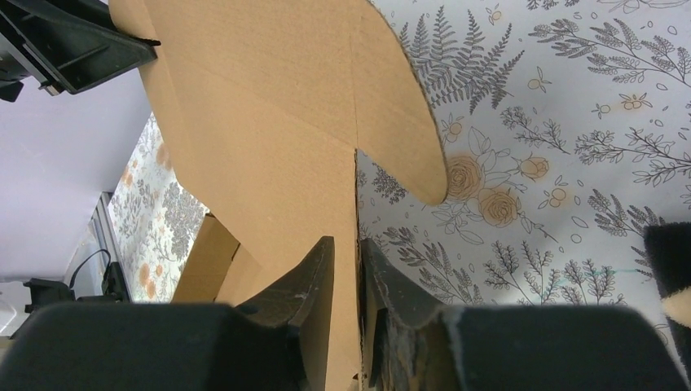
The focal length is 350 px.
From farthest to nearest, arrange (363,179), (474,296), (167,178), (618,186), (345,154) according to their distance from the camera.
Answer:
(167,178), (363,179), (474,296), (618,186), (345,154)

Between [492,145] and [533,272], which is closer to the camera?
[533,272]

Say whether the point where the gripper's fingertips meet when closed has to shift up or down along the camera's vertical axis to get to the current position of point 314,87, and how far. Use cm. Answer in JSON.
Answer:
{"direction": "up", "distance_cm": 7.1}

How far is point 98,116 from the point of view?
27.58 inches

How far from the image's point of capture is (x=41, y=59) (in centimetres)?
29.2

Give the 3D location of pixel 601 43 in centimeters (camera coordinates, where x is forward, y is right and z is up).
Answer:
(24.5, 17.8, 11.0)

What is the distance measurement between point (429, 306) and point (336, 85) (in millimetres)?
109

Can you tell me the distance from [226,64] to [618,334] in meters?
0.244

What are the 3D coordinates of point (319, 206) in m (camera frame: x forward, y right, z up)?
(0.204, -0.017, -0.004)

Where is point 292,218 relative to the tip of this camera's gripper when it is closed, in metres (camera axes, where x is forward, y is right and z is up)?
(0.092, -0.037, 0.005)

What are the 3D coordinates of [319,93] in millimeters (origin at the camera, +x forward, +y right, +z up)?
(165, -14, 50)

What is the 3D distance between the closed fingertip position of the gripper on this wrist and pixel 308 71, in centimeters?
8.2

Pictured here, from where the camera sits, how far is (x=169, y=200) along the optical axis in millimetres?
599

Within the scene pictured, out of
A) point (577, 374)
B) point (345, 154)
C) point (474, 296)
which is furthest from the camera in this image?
point (474, 296)

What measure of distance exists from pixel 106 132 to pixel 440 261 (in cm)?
75.1

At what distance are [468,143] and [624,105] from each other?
0.105 metres

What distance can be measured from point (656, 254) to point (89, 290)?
93.9cm

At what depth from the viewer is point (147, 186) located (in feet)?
2.172

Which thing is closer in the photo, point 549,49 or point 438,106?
point 549,49

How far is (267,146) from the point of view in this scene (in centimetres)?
22.5

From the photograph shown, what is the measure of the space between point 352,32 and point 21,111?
76.7 centimetres

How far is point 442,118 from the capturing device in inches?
12.25

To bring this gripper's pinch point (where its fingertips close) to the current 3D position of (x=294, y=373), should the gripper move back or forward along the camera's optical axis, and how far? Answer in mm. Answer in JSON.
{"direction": "back", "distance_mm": 91}

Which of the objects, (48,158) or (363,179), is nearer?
(363,179)

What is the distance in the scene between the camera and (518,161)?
267 mm

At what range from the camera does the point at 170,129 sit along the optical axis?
35.9 centimetres

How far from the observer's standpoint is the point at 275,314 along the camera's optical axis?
1.53 inches
